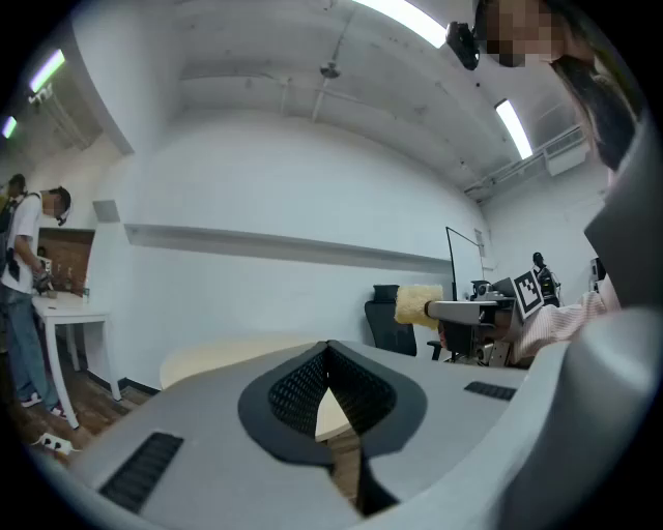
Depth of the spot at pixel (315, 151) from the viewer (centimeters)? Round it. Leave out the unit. 132
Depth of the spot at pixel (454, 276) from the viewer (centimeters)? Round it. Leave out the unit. 116
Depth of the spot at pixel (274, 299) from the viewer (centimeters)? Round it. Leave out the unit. 109
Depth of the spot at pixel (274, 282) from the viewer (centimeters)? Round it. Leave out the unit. 112
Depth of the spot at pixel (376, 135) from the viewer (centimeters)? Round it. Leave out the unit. 161
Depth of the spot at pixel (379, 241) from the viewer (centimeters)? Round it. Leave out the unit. 135
